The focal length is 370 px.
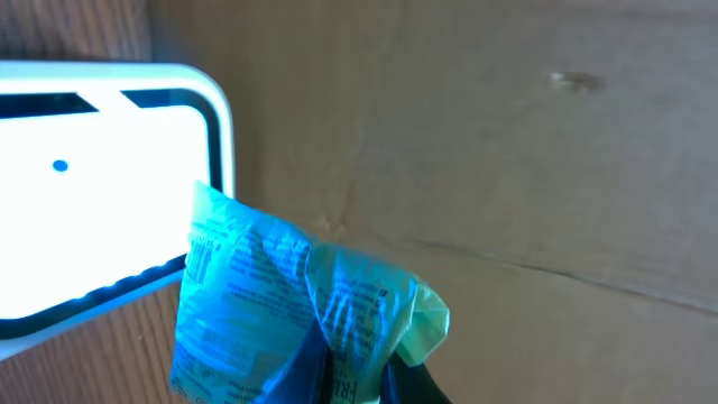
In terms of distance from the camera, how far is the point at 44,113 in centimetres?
10.0

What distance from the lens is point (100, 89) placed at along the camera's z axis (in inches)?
4.33

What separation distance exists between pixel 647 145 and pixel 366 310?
0.547 feet

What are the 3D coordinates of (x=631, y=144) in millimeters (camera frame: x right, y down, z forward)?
(128, -26, 168)

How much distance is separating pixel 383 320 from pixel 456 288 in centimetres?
16.1

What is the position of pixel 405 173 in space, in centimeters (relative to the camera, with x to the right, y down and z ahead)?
(2.8, -1.5, 20.5)

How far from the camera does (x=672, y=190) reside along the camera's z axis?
0.169m

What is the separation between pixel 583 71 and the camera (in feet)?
0.539

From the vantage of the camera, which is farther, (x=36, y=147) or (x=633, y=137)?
(x=633, y=137)

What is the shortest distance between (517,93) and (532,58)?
0.054ft

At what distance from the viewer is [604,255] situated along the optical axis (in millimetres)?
188

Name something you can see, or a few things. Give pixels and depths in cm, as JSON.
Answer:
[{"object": "crinkled packet", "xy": [282, 293], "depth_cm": 9.2}, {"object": "scanner", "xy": [102, 191], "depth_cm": 11.8}]

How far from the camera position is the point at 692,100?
0.514ft

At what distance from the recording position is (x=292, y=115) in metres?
0.212

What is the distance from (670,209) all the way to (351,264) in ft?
0.573

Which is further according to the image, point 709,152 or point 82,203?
point 709,152

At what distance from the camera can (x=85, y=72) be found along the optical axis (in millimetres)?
106
